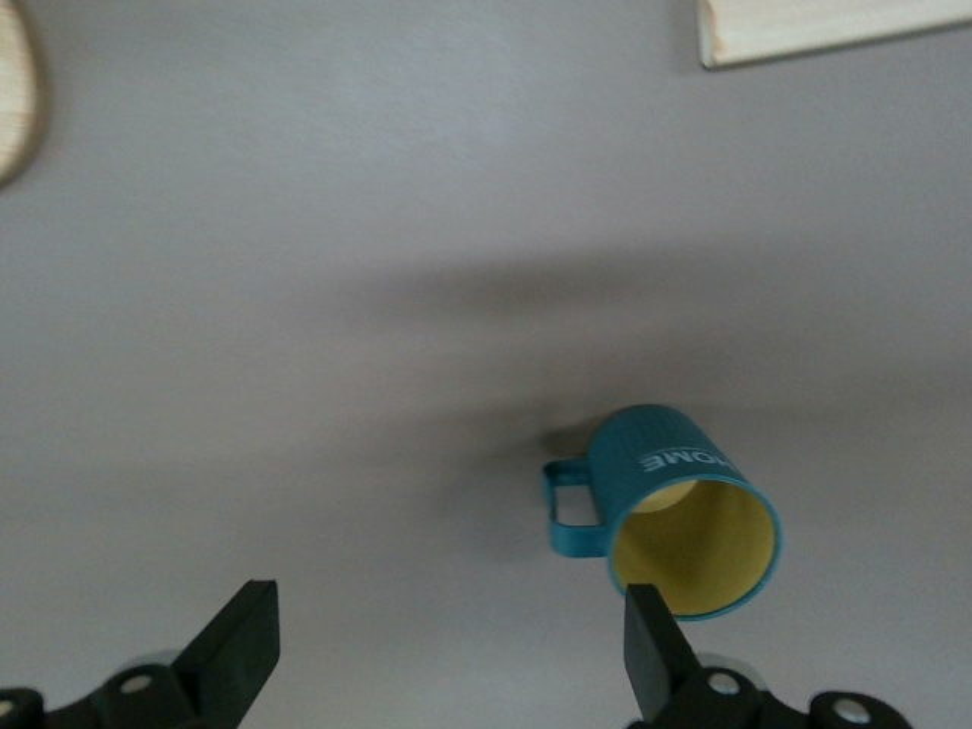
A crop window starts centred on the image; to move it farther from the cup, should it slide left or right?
Left
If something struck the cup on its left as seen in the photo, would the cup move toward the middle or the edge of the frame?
The edge
